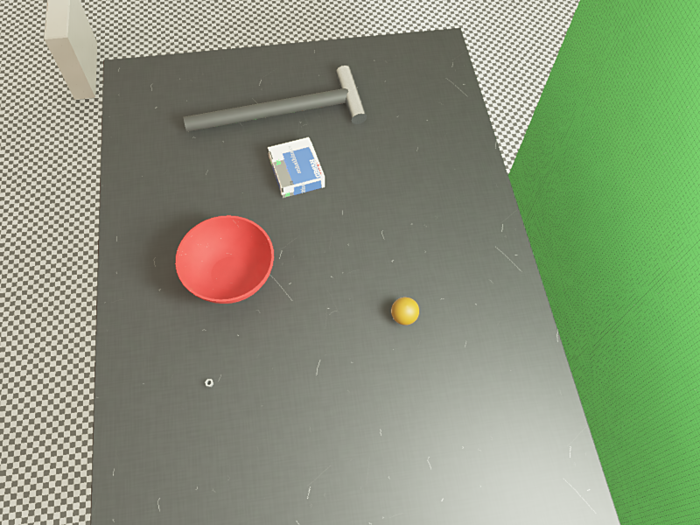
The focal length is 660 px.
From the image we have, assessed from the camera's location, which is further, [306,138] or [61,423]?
[61,423]

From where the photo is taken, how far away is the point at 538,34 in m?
2.323

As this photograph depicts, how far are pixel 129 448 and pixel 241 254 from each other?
1.030 ft

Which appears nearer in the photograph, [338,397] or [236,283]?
[338,397]

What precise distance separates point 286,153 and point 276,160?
20 millimetres

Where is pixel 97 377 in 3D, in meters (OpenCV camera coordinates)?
(-0.347, 0.158, 0.900)

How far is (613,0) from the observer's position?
3.663 feet

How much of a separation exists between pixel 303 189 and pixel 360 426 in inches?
15.12

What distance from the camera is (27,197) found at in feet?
6.401

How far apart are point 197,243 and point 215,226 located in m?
0.037

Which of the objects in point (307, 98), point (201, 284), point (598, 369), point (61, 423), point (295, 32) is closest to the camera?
point (201, 284)

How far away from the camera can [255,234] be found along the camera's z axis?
96.9 cm

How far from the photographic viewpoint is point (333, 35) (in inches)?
90.35

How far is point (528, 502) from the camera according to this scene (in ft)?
2.748

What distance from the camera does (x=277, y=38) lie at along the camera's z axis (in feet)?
7.487

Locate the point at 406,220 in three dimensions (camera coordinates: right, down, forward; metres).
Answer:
(0.089, -0.067, 1.031)

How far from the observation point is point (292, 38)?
7.493ft
